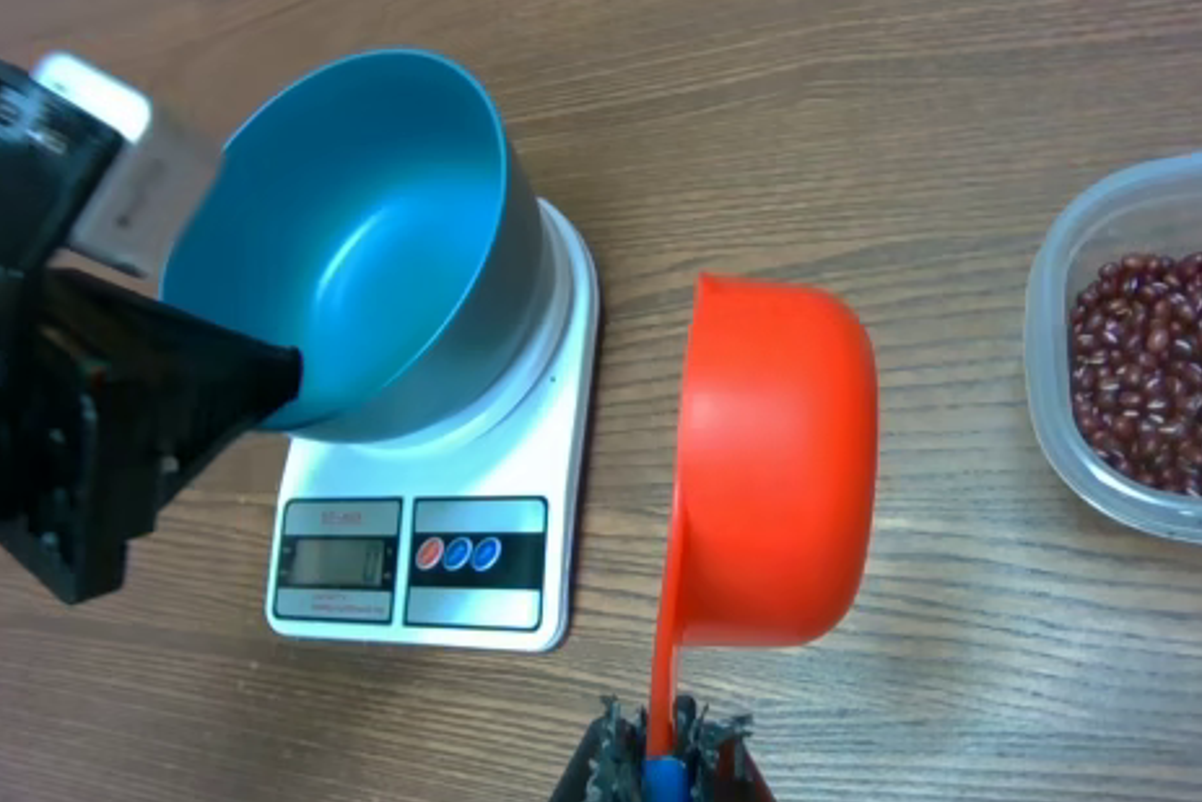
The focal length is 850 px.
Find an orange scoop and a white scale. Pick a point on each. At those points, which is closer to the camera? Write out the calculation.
Orange scoop: at (777, 434), depth ≈ 10.1 cm
White scale: at (424, 533), depth ≈ 36.6 cm
Comparison: 10.1 < 36.6
Closer to the camera: orange scoop
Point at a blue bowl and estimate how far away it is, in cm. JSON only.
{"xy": [362, 253], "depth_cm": 39.9}
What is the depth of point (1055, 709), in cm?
28.3
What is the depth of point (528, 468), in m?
0.356
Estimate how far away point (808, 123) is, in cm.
39.1
